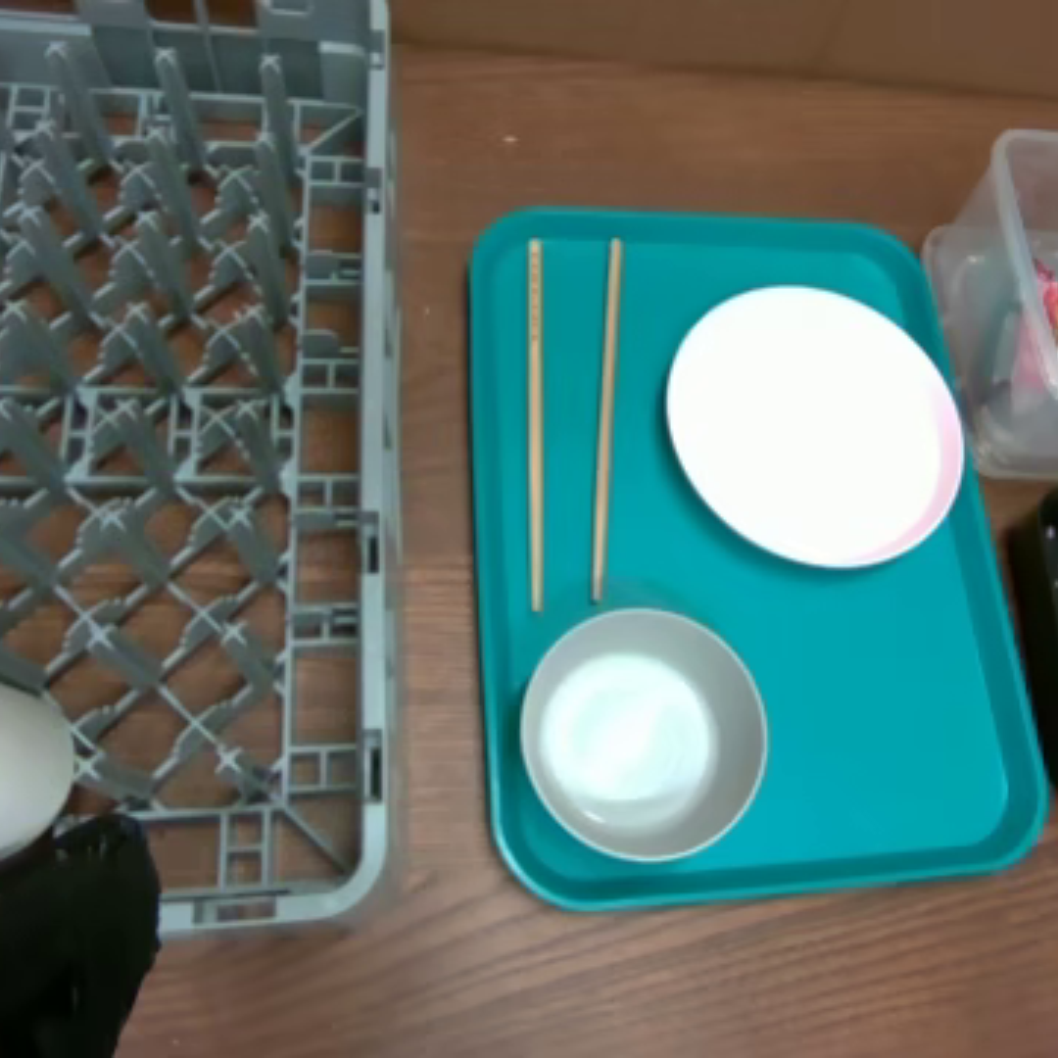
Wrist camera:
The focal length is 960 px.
(1) If I'm looking through this camera, how far away is the wooden chopstick seen at [609, 336]?
Solution: roughly 58.4 cm
(2) Grasp planning: width of the white plate seen at [812, 421]?
Solution: roughly 18.6 cm
(3) What distance is there between the wooden chopstick seen at [609, 336] and the white plate seen at [812, 421]?
Solution: roughly 13.5 cm
(4) Find the depth of the white plate seen at [812, 421].
Solution: roughly 58.8 cm
